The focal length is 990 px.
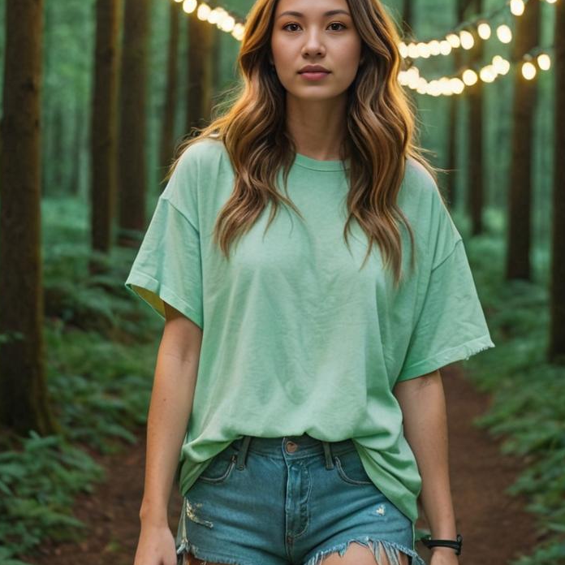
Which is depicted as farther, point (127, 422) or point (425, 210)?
point (127, 422)

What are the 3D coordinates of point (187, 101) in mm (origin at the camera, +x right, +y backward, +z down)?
(-1521, -15866, -2896)

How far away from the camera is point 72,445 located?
26.9ft

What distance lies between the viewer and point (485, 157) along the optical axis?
38.9m

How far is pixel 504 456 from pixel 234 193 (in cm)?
697

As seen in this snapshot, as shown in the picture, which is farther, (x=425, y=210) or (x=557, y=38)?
(x=557, y=38)

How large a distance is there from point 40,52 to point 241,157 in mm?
5285

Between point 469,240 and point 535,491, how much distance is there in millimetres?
16103

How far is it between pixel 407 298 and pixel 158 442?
73 centimetres

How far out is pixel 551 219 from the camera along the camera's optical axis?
10951 mm

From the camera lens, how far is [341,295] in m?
2.44

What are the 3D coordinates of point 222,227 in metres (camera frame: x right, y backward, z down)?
(-0.15, -2.47, -0.14)

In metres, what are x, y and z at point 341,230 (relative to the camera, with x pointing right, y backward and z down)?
(0.15, -2.48, -0.13)

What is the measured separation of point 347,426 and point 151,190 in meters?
34.6

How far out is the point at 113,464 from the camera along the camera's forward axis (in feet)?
26.7

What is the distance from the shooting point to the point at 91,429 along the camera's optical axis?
8498 mm

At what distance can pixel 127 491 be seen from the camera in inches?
299

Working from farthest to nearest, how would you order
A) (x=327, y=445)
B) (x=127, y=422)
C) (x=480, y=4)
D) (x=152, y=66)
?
(x=152, y=66) → (x=480, y=4) → (x=127, y=422) → (x=327, y=445)

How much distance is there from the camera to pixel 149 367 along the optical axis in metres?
10.8

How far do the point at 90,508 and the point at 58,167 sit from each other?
3146cm

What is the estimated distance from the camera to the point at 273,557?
2448 mm

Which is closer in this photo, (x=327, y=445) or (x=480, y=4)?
(x=327, y=445)

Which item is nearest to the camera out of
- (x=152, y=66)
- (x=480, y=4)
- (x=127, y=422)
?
(x=127, y=422)
